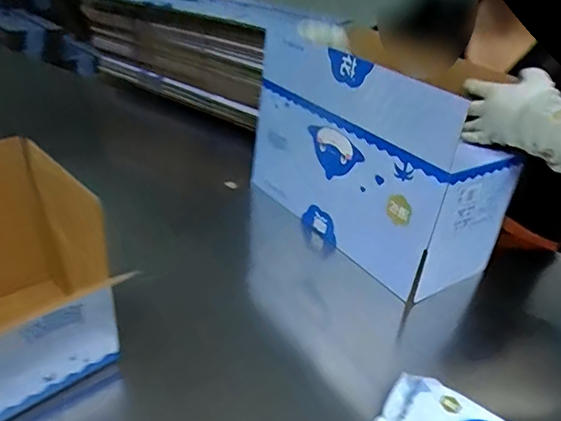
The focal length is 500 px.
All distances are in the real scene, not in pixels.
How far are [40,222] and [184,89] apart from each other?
2.195 feet

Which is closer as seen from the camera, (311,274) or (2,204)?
(2,204)

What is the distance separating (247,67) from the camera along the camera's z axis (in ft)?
4.01

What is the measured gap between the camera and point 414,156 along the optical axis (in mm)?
652

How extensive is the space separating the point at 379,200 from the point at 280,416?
0.49m

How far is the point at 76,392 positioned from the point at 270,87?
53.5 cm

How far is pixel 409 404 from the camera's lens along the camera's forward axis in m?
0.49

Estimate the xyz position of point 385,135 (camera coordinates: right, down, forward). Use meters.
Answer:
(0.143, -0.102, 0.678)

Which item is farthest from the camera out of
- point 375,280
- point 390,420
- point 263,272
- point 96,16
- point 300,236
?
point 96,16

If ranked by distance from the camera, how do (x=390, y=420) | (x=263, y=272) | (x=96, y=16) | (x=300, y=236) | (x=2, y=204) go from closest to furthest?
(x=390, y=420)
(x=2, y=204)
(x=300, y=236)
(x=263, y=272)
(x=96, y=16)

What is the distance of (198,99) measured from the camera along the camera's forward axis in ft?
4.25

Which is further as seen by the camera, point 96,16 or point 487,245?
point 96,16

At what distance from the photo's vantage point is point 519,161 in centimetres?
71.6

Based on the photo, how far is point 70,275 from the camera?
0.73 m

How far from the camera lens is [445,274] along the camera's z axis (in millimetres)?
733

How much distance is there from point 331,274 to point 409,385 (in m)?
0.35

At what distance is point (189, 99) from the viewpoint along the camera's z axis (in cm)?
128.6

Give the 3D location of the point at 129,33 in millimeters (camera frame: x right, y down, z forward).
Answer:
(-371, -432, 1216)

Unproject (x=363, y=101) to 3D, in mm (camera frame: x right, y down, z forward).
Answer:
(117, -154, 704)

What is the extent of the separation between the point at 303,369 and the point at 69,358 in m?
0.52

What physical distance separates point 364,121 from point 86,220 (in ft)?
1.35

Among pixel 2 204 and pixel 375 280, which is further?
pixel 375 280

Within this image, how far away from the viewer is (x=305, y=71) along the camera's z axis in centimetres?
77.9
